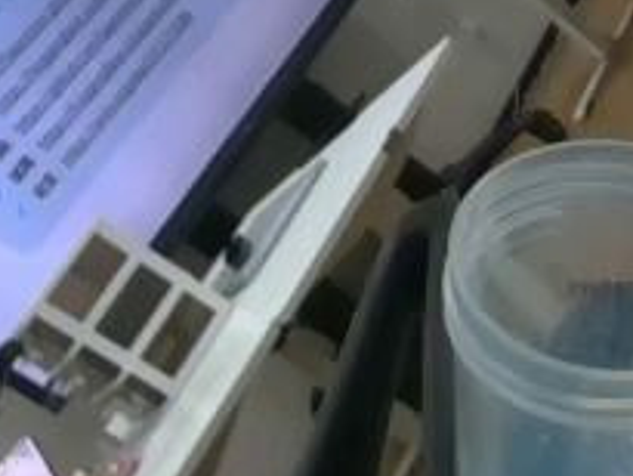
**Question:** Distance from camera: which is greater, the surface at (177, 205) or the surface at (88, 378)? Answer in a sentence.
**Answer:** I think the surface at (177, 205).

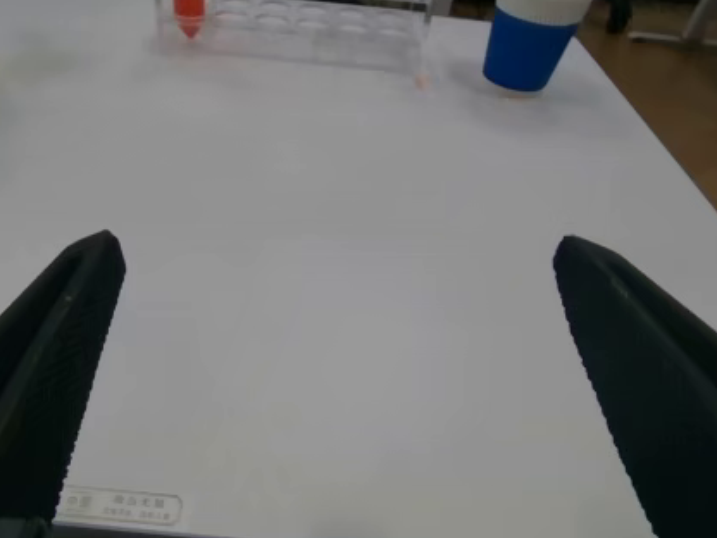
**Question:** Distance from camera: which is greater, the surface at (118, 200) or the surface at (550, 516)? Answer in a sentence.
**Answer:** I think the surface at (118, 200).

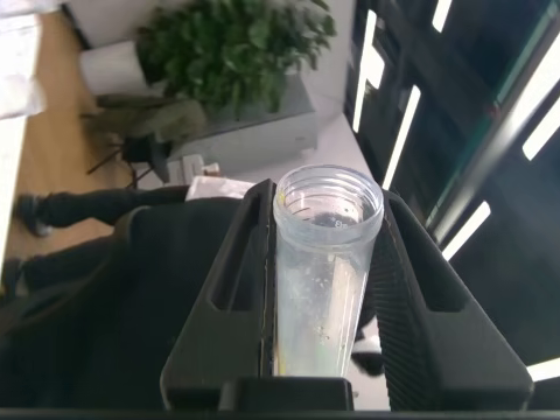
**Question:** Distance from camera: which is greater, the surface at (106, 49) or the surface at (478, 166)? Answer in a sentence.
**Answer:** I think the surface at (478, 166).

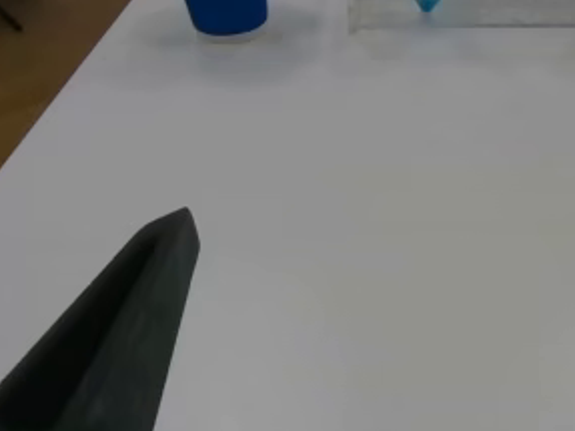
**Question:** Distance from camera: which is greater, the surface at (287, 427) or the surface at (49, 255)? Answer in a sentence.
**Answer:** I think the surface at (49, 255).

